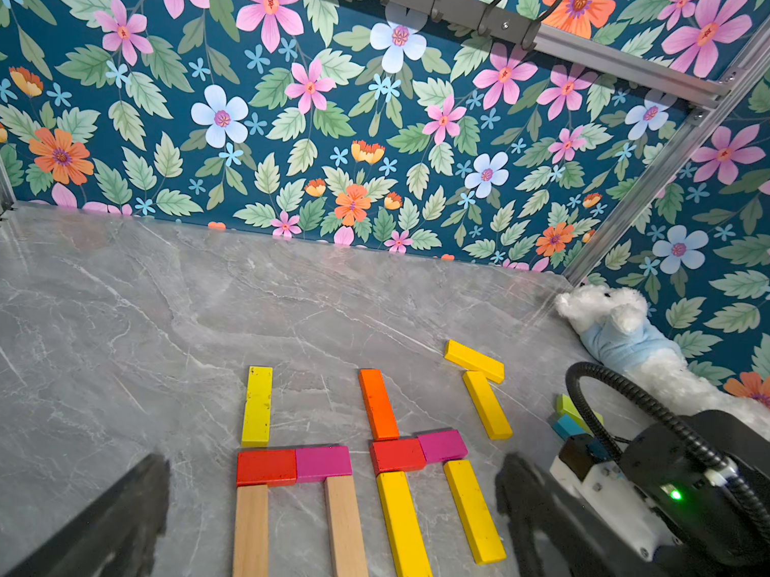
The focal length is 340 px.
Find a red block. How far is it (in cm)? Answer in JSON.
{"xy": [268, 468], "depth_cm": 34.9}
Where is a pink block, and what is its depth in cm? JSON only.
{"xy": [322, 463], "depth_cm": 36.8}
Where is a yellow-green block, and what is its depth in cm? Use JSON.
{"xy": [471, 506], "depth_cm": 37.4}
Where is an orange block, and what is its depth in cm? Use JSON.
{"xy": [382, 423], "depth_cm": 41.8}
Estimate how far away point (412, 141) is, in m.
0.596
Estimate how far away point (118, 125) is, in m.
0.527
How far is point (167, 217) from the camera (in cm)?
62.9
